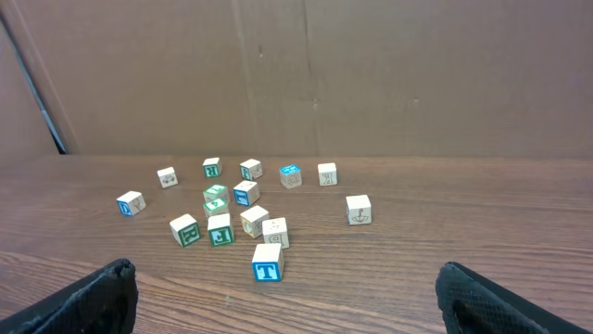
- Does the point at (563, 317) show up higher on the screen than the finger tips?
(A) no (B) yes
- A
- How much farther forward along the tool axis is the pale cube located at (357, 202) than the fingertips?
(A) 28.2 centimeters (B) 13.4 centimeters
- A
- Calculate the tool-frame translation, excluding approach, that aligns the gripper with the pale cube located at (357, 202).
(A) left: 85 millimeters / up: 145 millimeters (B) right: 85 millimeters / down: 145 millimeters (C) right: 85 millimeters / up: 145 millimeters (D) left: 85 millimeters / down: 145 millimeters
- B
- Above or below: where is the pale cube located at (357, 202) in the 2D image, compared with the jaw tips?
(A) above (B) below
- A
